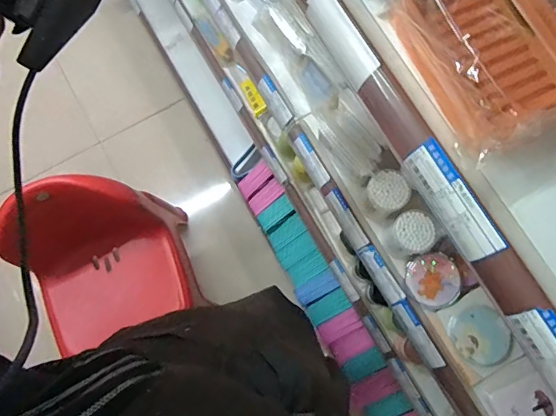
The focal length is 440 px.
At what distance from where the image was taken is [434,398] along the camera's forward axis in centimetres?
79.6

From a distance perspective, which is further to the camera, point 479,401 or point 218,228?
point 218,228

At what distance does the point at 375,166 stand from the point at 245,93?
480 millimetres

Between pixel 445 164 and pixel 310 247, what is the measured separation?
2.583ft

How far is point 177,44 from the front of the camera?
1.325m

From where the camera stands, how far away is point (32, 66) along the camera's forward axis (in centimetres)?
30.9

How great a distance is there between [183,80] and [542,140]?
121.9cm

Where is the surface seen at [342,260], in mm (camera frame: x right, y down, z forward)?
(125, 102, 858)

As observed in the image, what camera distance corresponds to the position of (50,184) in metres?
0.852

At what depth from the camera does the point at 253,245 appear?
4.649 feet

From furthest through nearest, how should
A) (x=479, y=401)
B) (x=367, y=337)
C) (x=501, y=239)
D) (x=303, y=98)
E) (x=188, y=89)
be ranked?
(x=188, y=89), (x=367, y=337), (x=303, y=98), (x=479, y=401), (x=501, y=239)

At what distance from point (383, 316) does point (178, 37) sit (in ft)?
3.245

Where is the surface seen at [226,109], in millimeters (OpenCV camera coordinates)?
(-165, -317, 1418)

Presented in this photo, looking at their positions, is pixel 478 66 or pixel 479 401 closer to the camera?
pixel 478 66

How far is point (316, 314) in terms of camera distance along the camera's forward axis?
1067 mm

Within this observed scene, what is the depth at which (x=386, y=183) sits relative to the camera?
1.773 feet

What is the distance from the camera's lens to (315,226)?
0.894 metres

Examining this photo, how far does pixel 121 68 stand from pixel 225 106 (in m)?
0.392

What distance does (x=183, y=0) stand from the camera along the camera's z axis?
1.001 m

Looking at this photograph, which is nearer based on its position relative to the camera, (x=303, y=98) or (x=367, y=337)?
(x=303, y=98)

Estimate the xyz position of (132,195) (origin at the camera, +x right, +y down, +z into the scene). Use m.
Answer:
(-0.318, -0.028, 0.964)

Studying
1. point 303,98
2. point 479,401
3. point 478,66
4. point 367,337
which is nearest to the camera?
point 478,66

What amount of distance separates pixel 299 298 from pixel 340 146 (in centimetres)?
60.3
